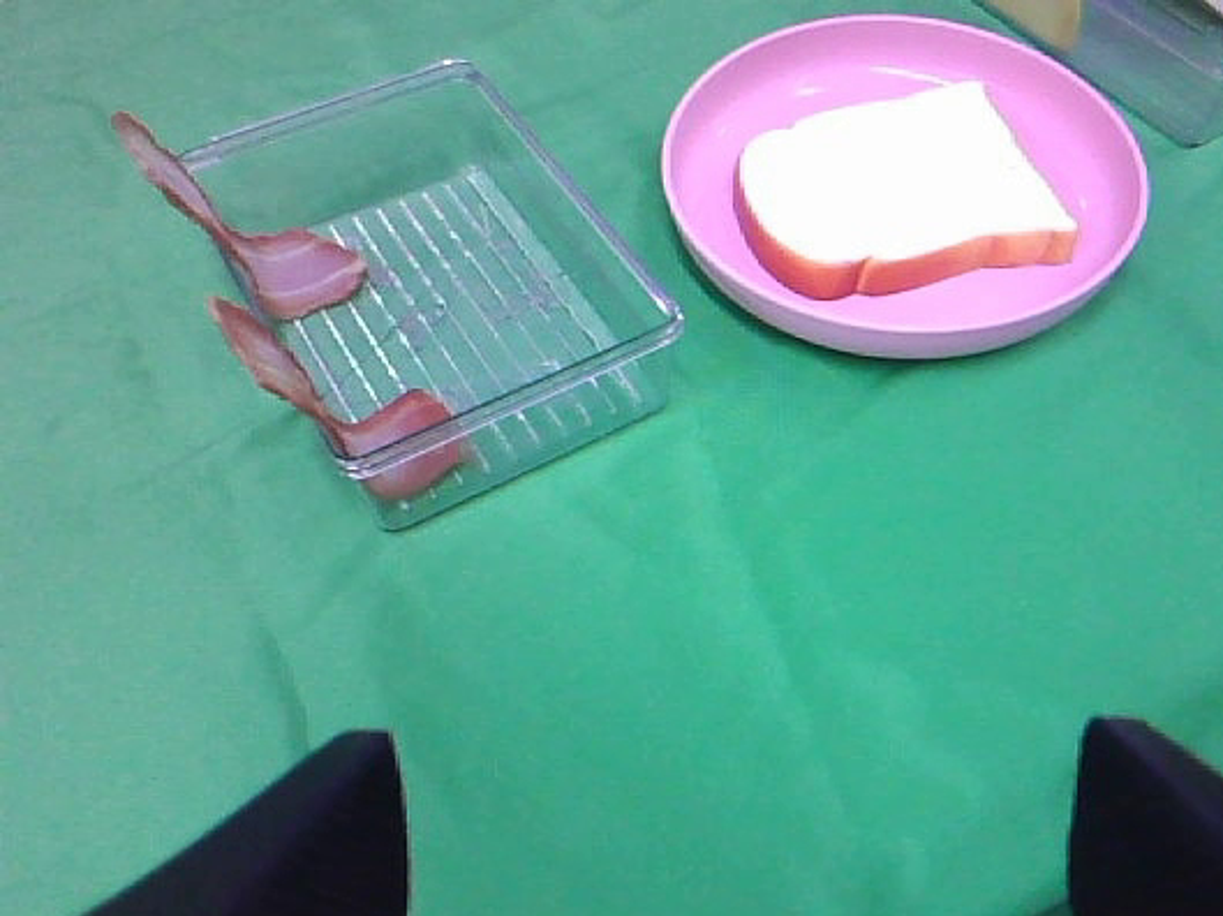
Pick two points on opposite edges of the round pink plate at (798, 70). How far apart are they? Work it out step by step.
Real size ≈ 20.7 cm
Edge pixels: (664, 187), (1147, 187)
Size in pixels = 1147 - 664 = 483 px
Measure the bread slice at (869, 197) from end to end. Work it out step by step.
Real size ≈ 13.2 cm
Edge pixels: (741, 220), (1034, 168)
Size in pixels = sqrt((1034 - 741)^2 + (220 - 168)^2) = 298 px
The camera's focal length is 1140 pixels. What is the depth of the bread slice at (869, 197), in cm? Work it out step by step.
Depth = focal length * real size / size in pixels = 1140 * 13.2 / 298 = 50.5 cm
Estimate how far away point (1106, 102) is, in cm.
52.1
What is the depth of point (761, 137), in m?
0.511
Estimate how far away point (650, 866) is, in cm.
34.8
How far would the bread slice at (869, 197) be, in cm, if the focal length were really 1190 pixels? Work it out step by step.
Depth = focal length * real size / size in pixels = 1190 * 13.2 / 298 = 52.7 cm
